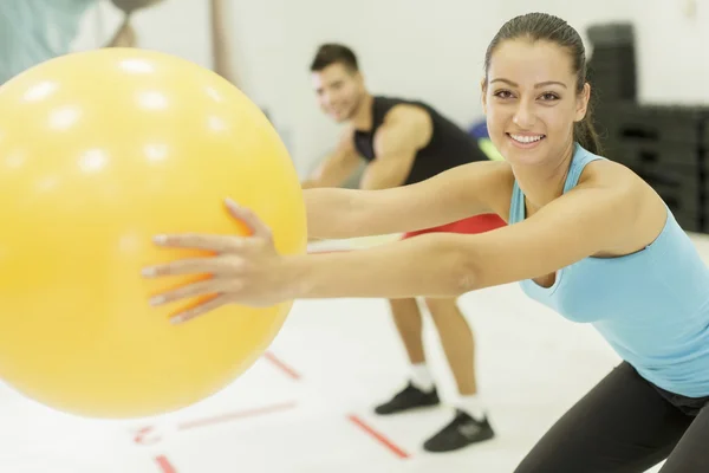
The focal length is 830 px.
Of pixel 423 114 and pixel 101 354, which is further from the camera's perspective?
pixel 423 114

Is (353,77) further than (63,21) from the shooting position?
No

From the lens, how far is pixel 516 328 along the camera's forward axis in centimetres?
434

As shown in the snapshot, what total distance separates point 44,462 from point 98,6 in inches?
152

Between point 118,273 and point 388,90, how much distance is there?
6.04m

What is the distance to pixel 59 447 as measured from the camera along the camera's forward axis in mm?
3199

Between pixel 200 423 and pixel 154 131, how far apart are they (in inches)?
90.0

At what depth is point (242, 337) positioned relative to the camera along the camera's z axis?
53.9 inches

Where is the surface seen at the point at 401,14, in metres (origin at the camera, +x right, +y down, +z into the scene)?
(0.39, -1.87, 7.04)

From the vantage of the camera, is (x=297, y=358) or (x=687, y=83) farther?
(x=687, y=83)

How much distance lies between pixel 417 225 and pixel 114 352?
78 centimetres

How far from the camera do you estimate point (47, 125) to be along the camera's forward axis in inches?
51.3

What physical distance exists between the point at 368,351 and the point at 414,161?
1189mm

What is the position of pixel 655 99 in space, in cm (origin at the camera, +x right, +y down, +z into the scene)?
(237, -108, 658)

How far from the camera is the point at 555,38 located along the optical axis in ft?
5.10

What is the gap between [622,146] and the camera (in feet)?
21.1

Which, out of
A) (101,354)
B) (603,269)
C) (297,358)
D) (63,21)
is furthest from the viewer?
(63,21)

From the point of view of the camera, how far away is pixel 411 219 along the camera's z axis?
5.98 feet

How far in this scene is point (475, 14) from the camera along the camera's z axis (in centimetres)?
739

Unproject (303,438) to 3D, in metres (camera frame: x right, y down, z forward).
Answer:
(-0.20, 0.77, 3.19)

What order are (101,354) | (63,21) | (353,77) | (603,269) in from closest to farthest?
(101,354), (603,269), (353,77), (63,21)

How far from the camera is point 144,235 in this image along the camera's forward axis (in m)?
1.23

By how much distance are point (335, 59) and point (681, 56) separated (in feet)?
13.0
